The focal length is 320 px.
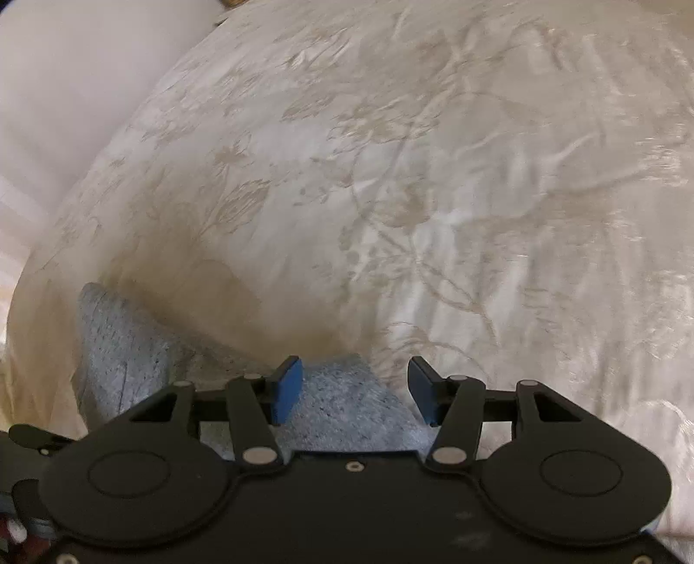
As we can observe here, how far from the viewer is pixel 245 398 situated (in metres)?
0.08

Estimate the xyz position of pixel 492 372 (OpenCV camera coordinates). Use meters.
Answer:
(0.072, 0.042, 0.150)

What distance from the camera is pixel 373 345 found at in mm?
173

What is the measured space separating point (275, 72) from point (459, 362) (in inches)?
15.24

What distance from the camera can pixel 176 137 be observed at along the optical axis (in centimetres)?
34.0

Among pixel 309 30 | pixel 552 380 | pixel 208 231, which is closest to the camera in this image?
pixel 552 380

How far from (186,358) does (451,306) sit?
17.2 cm

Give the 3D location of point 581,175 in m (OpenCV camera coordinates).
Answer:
(0.150, -0.074, 0.160)

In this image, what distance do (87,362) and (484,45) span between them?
499 mm

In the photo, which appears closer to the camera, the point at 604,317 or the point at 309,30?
the point at 604,317

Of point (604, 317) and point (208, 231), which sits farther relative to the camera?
point (208, 231)

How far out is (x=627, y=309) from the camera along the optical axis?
0.13m

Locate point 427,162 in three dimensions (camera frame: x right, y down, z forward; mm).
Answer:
(50, -85, 198)

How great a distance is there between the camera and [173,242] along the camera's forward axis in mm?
254

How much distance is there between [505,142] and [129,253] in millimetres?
356

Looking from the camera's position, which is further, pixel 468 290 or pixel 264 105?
pixel 264 105

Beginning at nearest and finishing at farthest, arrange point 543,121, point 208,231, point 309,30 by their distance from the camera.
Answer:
1. point 543,121
2. point 208,231
3. point 309,30

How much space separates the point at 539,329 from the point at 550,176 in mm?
100

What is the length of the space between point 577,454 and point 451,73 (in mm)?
289

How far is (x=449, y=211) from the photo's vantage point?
185 millimetres

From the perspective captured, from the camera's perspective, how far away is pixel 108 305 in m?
0.24

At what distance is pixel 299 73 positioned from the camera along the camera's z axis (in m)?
0.30

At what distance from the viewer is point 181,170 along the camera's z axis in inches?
11.59
